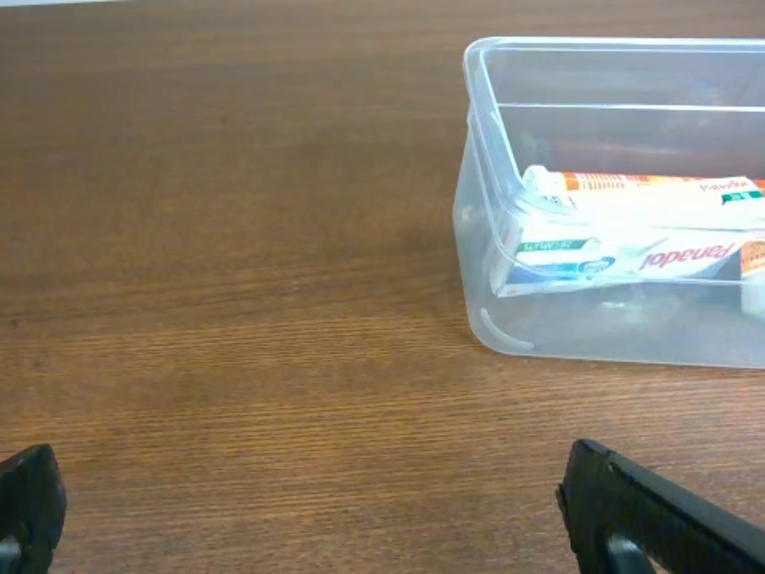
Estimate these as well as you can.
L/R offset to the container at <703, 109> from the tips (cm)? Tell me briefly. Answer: Maybe 19.3 cm right.
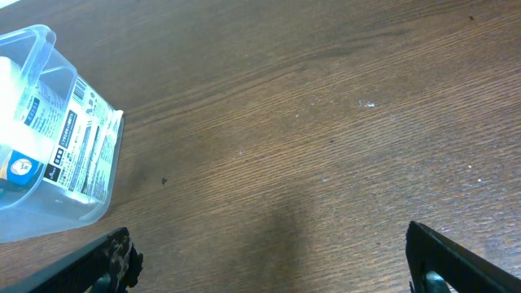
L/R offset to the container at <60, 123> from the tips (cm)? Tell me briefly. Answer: Maybe 13.6 cm left.
